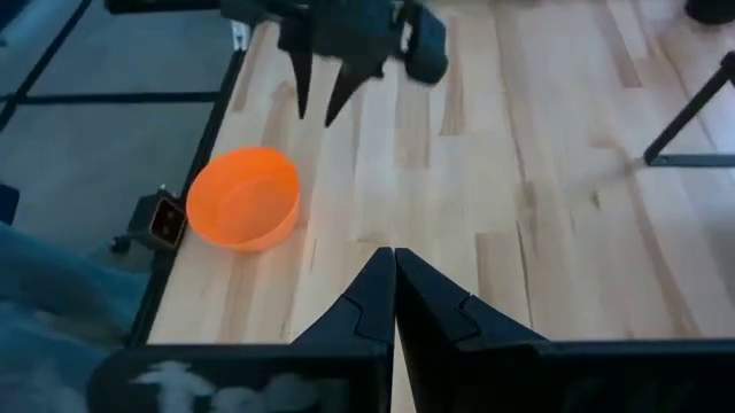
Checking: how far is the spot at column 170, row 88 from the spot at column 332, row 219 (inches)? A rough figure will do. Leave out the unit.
70

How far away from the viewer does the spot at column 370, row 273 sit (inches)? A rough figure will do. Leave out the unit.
3

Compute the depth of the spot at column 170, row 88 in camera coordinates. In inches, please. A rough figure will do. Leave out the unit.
71

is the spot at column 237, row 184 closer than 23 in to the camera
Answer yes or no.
Yes

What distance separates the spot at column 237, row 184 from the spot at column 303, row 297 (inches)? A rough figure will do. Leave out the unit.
6

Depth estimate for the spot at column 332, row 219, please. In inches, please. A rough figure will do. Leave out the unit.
16

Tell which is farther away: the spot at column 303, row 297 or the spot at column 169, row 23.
spot at column 169, row 23

